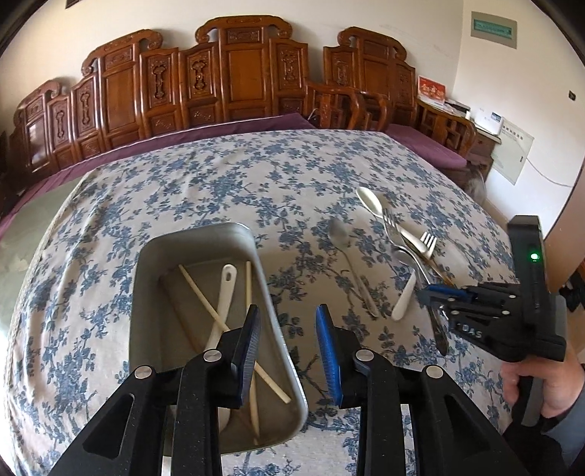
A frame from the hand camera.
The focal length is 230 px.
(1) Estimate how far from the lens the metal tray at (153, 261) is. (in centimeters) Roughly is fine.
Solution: ~22 cm
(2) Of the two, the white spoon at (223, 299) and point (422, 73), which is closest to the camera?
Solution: the white spoon at (223, 299)
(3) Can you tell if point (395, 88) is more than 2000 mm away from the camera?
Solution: no
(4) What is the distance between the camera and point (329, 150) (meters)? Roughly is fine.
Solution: ~0.54 m
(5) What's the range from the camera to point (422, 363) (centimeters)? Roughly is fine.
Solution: ~19 cm
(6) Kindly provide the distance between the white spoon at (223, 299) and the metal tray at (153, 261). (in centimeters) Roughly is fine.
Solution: ~9 cm
